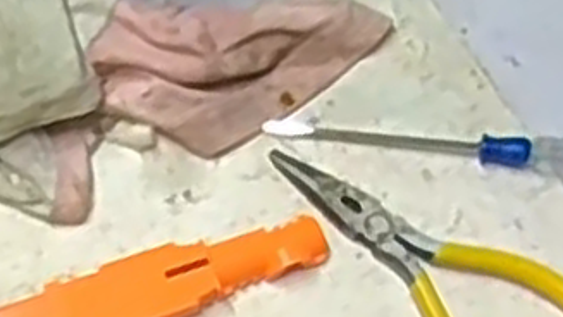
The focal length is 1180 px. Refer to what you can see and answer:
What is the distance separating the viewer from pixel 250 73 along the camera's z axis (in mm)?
415

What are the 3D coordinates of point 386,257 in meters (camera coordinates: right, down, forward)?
(0.035, 0.033, 0.394)

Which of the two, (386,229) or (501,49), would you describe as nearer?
(386,229)

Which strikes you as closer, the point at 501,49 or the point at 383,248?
the point at 383,248

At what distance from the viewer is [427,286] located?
391 mm

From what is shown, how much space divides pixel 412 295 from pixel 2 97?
15.0 centimetres

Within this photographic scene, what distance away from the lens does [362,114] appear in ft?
1.380

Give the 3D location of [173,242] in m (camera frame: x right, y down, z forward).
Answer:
(-0.036, 0.028, 0.394)

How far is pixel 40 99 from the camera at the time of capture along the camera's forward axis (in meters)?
0.386

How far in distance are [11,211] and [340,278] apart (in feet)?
0.371

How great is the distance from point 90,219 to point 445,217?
121mm

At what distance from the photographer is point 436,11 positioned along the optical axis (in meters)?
0.441

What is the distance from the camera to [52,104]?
38.8 centimetres

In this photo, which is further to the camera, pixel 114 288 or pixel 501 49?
pixel 501 49

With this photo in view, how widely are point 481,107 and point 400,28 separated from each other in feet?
0.137

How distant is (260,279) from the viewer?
390 mm

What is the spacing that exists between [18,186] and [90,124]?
0.034m

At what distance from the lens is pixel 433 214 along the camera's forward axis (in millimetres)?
407

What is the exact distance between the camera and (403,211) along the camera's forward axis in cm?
40.7

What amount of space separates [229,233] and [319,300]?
38 millimetres

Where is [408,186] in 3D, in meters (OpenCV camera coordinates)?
(0.044, 0.010, 0.411)
